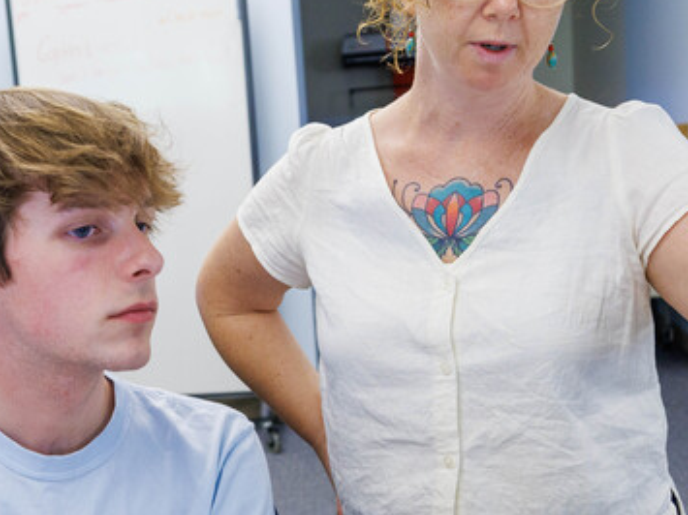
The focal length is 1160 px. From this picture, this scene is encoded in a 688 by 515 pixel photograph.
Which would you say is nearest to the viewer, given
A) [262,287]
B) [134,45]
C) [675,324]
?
[262,287]

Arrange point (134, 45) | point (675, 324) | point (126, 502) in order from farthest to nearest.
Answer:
point (675, 324) > point (134, 45) > point (126, 502)

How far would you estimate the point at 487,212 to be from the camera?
1161mm

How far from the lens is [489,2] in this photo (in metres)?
1.11

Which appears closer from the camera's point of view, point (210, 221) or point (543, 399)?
point (543, 399)

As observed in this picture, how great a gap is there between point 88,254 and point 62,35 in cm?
349

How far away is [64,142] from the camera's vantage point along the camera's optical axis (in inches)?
41.2

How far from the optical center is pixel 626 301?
3.66 ft

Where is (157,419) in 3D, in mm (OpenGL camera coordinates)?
(-175, -151, -1066)

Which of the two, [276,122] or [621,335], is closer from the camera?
[621,335]

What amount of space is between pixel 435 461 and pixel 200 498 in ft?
0.81

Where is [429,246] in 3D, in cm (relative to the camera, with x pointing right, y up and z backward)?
(8, 1, -115)

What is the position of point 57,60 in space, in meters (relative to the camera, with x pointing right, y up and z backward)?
(-1.08, 0.73, -4.36)

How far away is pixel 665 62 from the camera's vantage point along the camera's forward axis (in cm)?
562

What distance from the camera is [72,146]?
1.04 metres

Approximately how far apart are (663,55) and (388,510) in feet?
15.9

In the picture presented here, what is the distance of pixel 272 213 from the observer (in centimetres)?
127

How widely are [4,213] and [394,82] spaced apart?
652 cm

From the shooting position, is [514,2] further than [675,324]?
No

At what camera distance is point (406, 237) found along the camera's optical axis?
1.16 meters

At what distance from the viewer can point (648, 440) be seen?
115cm

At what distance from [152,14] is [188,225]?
784mm

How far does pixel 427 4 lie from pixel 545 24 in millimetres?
113
